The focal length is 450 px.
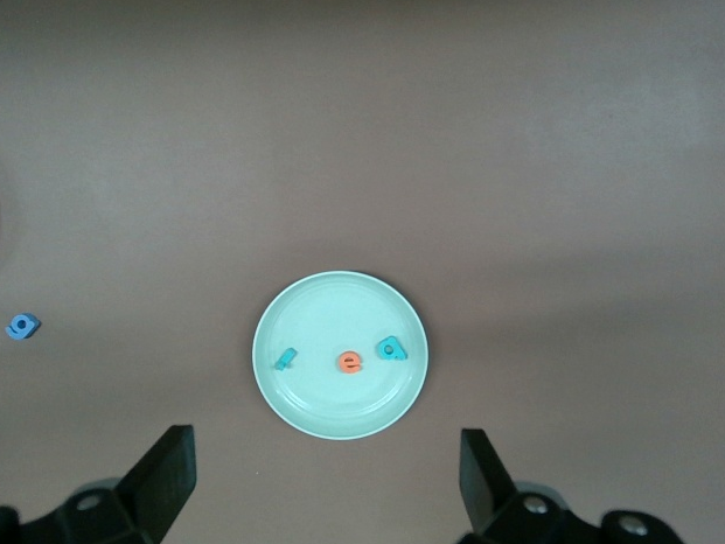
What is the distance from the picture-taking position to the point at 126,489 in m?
0.113

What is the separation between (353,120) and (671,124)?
35.2 centimetres

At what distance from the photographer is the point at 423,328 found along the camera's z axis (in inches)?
19.96

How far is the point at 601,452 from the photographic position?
1.802 ft

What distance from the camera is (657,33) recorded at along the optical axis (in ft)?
1.587

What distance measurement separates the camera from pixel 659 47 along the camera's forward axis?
0.486 m

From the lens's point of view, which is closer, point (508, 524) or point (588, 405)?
point (508, 524)

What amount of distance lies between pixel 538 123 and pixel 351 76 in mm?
212

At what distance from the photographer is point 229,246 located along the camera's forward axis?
51.7 cm

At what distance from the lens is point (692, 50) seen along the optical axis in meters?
0.486

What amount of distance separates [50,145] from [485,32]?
1.628 ft

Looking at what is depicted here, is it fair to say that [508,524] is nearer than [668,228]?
Yes

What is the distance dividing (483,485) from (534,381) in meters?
0.461

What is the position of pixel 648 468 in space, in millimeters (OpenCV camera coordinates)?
(353, 243, 552)

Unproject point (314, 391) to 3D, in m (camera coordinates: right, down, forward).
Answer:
(-0.057, 0.142, 0.536)

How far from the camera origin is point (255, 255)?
1.701 feet

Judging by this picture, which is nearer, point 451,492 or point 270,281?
point 270,281

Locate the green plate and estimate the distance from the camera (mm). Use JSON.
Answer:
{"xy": [335, 313], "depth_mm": 523}
